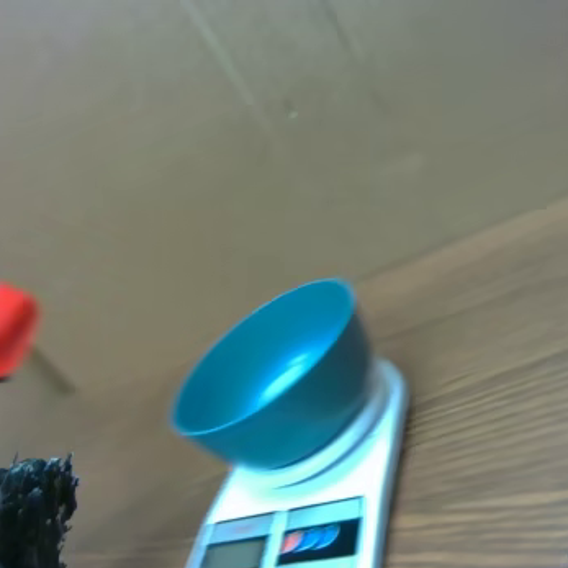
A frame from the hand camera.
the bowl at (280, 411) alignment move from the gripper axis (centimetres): left: 3 / down: 13
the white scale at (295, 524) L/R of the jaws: left
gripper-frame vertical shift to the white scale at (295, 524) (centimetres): down: 21
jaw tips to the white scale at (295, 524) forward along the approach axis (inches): 7
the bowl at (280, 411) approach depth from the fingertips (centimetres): 20
